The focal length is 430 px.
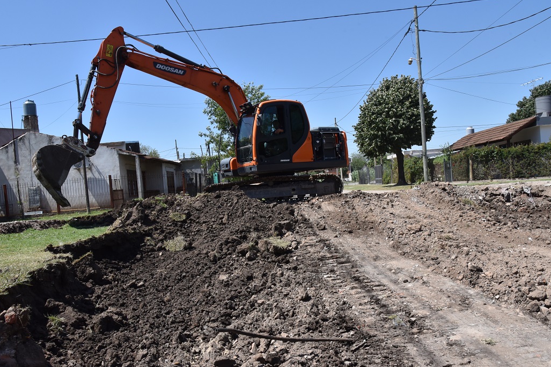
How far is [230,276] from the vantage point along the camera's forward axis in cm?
647

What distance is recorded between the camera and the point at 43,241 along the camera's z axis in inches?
347

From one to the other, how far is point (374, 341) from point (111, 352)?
2.86 metres

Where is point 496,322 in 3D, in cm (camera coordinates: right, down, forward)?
(212, 134, 412)

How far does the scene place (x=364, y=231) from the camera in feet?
27.4

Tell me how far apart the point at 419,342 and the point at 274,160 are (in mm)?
8531

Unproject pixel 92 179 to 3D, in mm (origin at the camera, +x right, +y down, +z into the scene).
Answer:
(-10298, -206, 24125)

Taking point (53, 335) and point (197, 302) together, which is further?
point (197, 302)

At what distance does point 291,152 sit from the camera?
12221 millimetres

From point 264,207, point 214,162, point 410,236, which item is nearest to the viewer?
point 410,236

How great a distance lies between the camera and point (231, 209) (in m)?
10.4

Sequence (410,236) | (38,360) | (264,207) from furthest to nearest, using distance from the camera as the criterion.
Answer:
(264,207) > (410,236) > (38,360)

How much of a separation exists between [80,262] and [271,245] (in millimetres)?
3070

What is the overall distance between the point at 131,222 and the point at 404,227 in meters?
6.18

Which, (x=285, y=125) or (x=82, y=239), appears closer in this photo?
(x=82, y=239)

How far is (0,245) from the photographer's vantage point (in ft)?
28.4

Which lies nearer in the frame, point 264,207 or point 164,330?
point 164,330

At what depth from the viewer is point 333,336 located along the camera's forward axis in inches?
160

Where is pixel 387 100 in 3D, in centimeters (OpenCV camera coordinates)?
(747, -553, 2909)

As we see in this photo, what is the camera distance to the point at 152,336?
5061 millimetres

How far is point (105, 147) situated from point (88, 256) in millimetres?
18908

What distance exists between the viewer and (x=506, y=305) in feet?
14.9

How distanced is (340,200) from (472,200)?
321 cm
